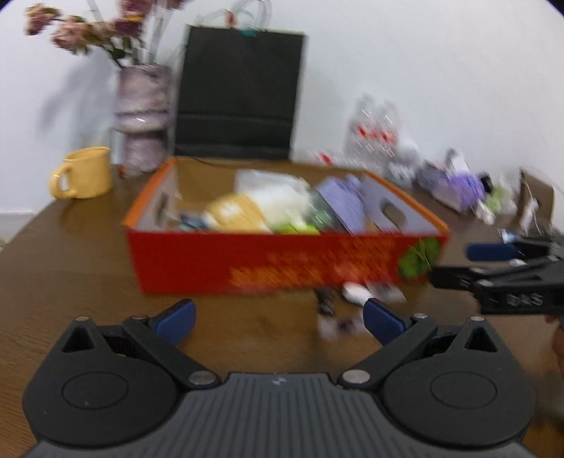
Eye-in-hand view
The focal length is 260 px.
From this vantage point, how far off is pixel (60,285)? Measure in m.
about 0.202 meters
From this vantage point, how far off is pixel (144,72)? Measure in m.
about 0.400 meters
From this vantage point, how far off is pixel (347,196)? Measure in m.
about 0.350 meters
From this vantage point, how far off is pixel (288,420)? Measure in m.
about 0.045 meters
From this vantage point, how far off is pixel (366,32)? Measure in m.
about 0.513 meters
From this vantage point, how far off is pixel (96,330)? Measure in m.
about 0.072 meters
